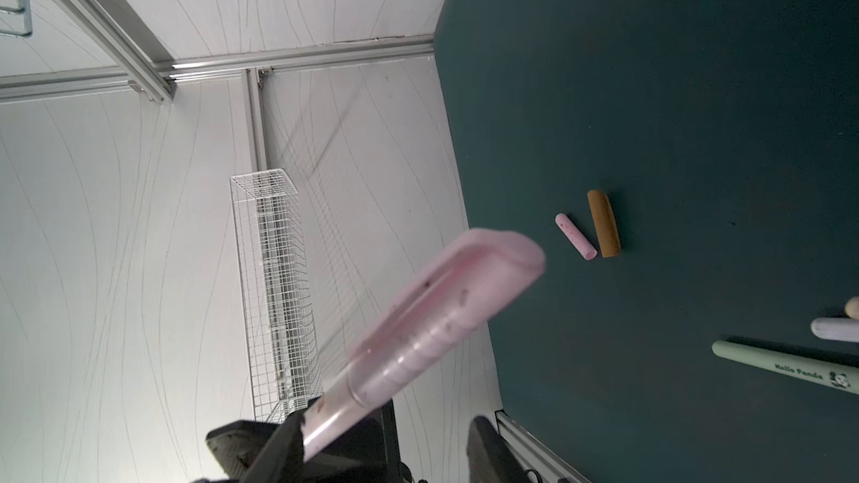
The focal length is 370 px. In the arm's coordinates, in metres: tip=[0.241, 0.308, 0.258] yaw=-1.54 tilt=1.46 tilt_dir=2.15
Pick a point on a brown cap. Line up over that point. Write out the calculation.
Brown cap: at (604, 222)
Where the gripper would land: right of the image
Gap right in the image ≈ -0.141 m
Gap up in the image ≈ -0.169 m
Image right, in the arm's axes = (cos(yaw), sin(yaw)) = (cos(-1.54), sin(-1.54)) = (0.031, -1.000)
Image up, in the arm's axes = (-sin(yaw), cos(yaw)) = (1.000, 0.031)
Move = gap right · image right + gap up · image up = -0.141 · (0.031, -1.000) + (-0.169) · (1.000, 0.031) = (-0.173, 0.136) m
Goal = tip + move = (0.241, 0.308) + (-0.173, 0.136) = (0.068, 0.444) m
Length of the move = √((-0.173)² + 0.136²) = 0.220 m
Lined up before moving (within 0.02 m)? 0.220 ≥ 0.02, so no
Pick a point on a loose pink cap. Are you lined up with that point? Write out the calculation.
Loose pink cap: at (576, 236)
Where the gripper would land: right of the image
Gap right in the image ≈ -0.157 m
Gap up in the image ≈ -0.217 m
Image right, in the arm's axes = (cos(yaw), sin(yaw)) = (cos(-1.54), sin(-1.54)) = (0.031, -1.000)
Image up, in the arm's axes = (-sin(yaw), cos(yaw)) = (1.000, 0.031)
Move = gap right · image right + gap up · image up = -0.157 · (0.031, -1.000) + (-0.217) · (1.000, 0.031) = (-0.222, 0.150) m
Goal = tip + move = (0.241, 0.308) + (-0.222, 0.150) = (0.019, 0.458) m
Length of the move = √((-0.222)² + 0.150²) = 0.268 m
Lined up (within 0.02 m)? 0.268 ≥ 0.02, so no
